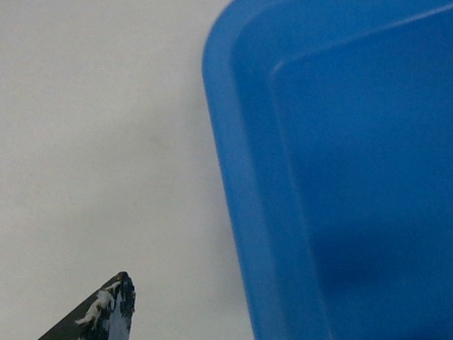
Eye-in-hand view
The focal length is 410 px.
Looking at the wrist feed, should the fingers be moved up or down to point at the blue box at pixel [393, 82]?
up

Should the end effector go left or right so it's aligned with the blue box at pixel [393, 82]?
right

Give the depth of the blue box at pixel [393, 82] relative to the camera. I need it in centimeters.
about 18.4 centimetres

